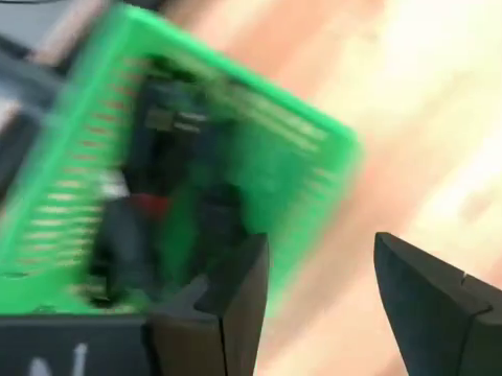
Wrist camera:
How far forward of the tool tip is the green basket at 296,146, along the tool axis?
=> 8.5 cm ahead.
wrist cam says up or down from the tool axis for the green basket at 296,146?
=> Nudge it up.
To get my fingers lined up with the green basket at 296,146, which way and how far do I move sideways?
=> 0.9 cm left.
